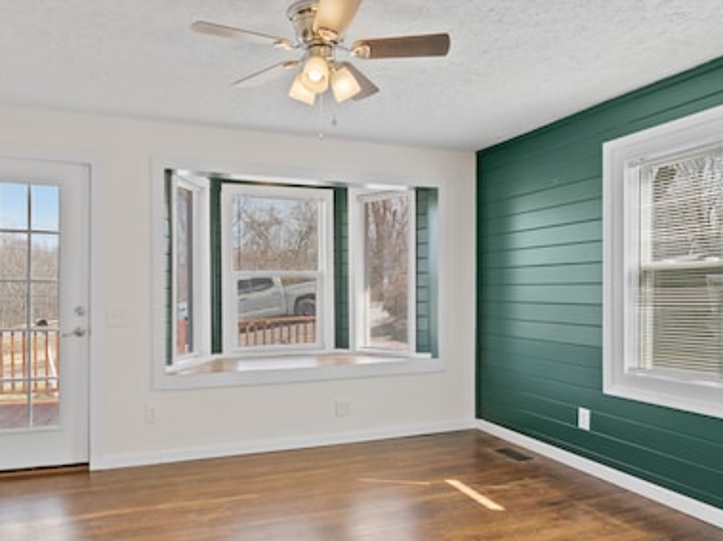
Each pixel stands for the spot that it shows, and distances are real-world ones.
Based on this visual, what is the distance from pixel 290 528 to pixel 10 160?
2947mm

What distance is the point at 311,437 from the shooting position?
4.70m

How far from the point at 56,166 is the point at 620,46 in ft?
11.4

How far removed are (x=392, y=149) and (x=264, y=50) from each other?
2.12 m

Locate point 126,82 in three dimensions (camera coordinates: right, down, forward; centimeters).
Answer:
(-134, -107, 354)

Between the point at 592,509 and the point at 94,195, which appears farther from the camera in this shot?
the point at 94,195

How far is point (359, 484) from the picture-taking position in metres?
3.73

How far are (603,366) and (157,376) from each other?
3024mm

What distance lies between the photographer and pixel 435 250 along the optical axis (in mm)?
5249

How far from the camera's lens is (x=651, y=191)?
12.2 ft

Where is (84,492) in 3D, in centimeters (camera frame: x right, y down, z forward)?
(-168, 135, 358)

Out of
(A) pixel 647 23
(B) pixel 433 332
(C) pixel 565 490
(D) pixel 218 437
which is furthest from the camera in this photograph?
(B) pixel 433 332

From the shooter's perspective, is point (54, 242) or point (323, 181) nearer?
point (54, 242)

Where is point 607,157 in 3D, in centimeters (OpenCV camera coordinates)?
(157, -71, 395)

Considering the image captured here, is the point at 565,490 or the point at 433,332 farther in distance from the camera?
the point at 433,332

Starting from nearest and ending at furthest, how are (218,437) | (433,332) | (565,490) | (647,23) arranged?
(647,23) < (565,490) < (218,437) < (433,332)

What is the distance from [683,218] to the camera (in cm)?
347

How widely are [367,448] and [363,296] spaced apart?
1562 mm

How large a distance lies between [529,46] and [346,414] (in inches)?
119

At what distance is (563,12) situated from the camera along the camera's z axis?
2.72 metres

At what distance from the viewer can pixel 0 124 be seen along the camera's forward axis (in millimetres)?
3934

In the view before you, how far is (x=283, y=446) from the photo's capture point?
4579 millimetres

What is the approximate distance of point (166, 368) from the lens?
443cm
